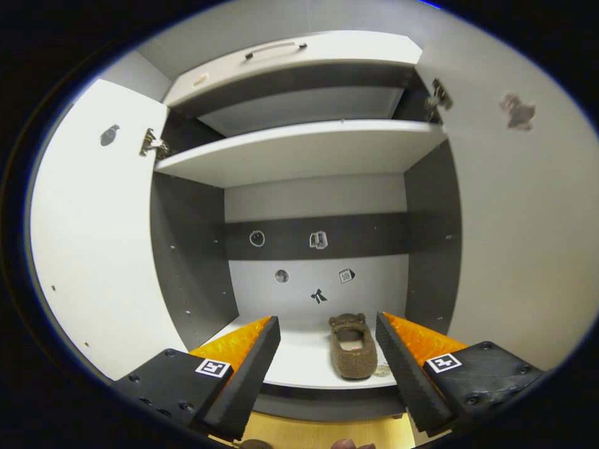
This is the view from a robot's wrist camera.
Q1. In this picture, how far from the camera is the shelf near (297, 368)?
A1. around 294 millimetres

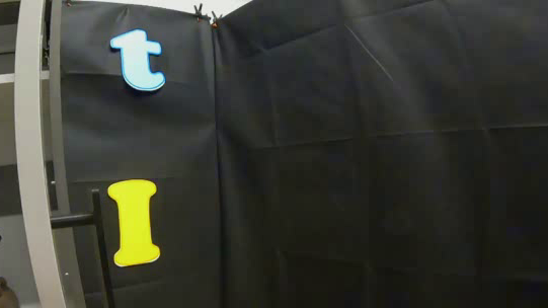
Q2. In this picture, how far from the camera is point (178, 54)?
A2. around 1225 millimetres

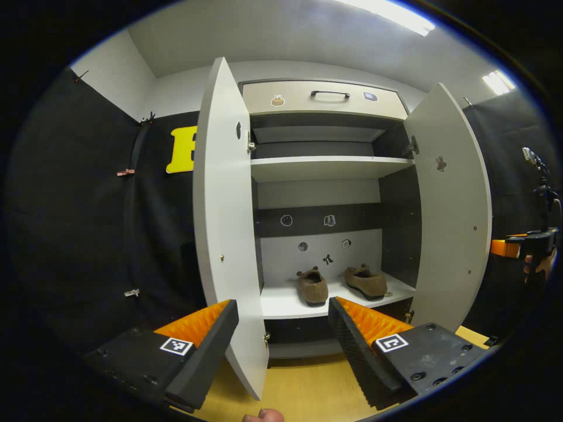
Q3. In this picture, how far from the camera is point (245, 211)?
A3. around 379 millimetres

